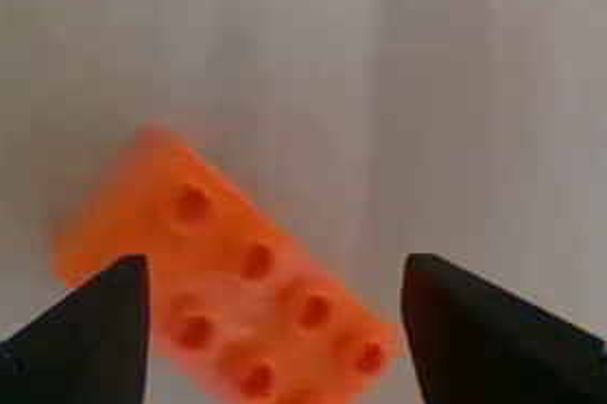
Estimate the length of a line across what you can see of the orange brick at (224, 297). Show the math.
True size ≈ 2.8 cm
Edge pixels: (172, 359), (282, 229)
Apparent size = √((282 - 172)² + (359 - 229)²) = 170 px
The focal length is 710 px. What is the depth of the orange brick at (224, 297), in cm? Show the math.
Distance from the camera = focal length · true size / apparent size = 710 · 2.8 / 170 = 11.7 cm
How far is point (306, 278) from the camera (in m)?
0.118
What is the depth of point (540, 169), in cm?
15.6
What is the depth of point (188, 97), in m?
0.128
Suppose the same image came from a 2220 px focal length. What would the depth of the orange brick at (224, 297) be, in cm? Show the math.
Distance from the camera = focal length · true size / apparent size = 2220 · 2.8 / 170 = 36.6 cm
